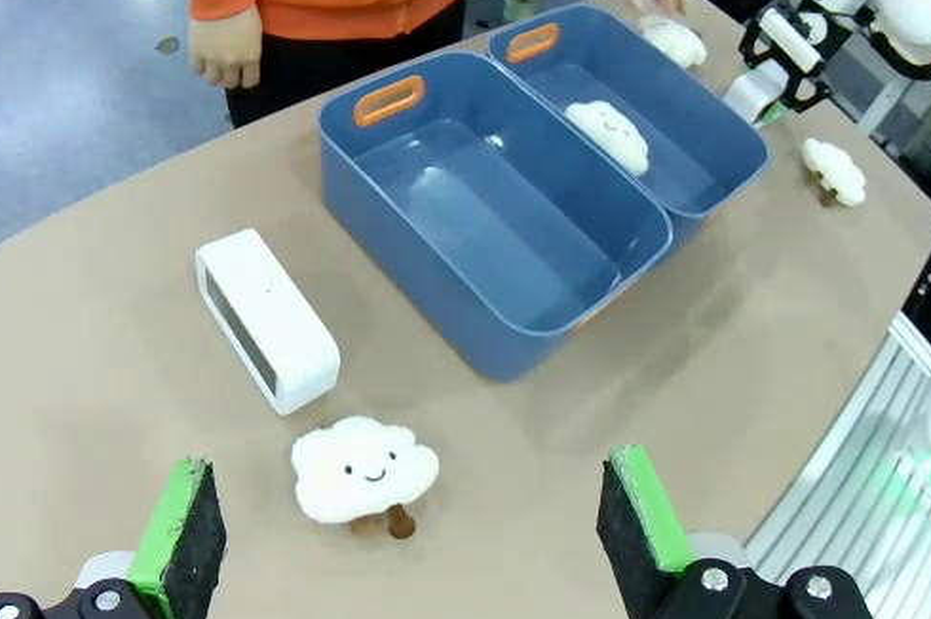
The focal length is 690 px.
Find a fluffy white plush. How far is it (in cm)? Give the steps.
Pixel: (363, 466)
Endpoints: (296, 482), (429, 449)
Size in pixels = sqrt((429 - 296)^2 + (482 - 449)^2) = 137 px
True size: about 9.6 cm
Distance = focal length * true size / size in pixels = 690 * 9.6 / 137 = 48.4 cm
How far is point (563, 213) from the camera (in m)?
0.66
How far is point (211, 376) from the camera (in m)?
0.52
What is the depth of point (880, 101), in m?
1.57
